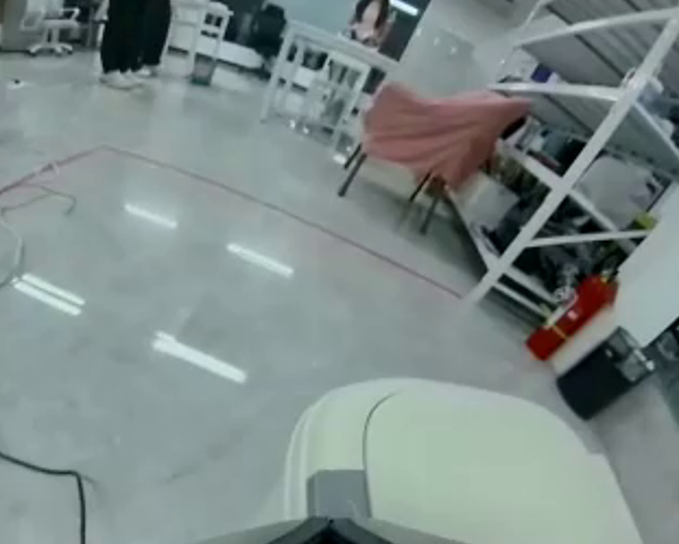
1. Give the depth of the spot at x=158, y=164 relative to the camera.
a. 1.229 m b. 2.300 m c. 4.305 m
a.
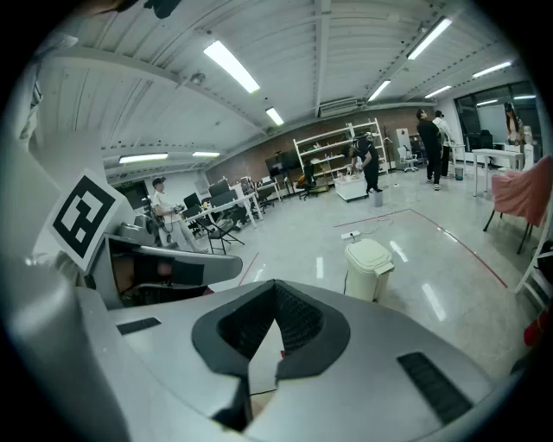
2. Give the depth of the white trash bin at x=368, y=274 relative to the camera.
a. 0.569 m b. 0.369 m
a.
